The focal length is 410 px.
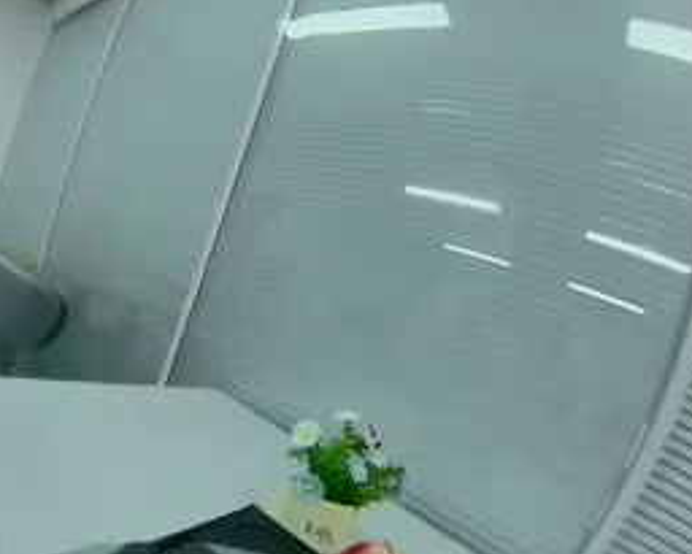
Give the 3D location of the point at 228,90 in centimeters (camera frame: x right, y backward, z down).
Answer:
(-35.6, -132.4, -64.5)

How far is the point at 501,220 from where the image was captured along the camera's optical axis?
89.4 cm

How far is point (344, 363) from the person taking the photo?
3.128 feet

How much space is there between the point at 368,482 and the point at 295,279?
0.64 m

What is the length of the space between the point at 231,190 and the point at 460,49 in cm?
71.9

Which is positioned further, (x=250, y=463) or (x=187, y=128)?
(x=187, y=128)

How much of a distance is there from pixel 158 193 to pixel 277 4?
2.584 feet

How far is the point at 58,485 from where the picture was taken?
344mm

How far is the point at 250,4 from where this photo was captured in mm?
1384

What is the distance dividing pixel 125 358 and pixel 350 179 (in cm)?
94.0

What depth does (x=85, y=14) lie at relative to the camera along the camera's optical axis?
2.08m

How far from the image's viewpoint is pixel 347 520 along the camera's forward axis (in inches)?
20.17

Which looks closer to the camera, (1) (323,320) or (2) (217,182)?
(1) (323,320)

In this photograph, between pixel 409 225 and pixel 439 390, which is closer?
pixel 439 390

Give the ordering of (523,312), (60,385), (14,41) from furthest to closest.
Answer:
(14,41), (523,312), (60,385)

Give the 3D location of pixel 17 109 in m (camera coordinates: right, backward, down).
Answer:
(-2.246, -2.269, -1.372)

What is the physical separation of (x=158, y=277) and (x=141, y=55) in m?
1.14

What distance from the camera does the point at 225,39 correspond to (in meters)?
1.39

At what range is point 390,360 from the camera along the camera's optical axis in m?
0.92

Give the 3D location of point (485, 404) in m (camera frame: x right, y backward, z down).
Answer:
(0.281, -0.820, 0.236)

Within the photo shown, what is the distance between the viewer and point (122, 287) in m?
1.34

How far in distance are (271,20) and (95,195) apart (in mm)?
1014

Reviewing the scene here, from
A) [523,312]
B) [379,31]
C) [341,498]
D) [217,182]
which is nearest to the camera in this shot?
[341,498]
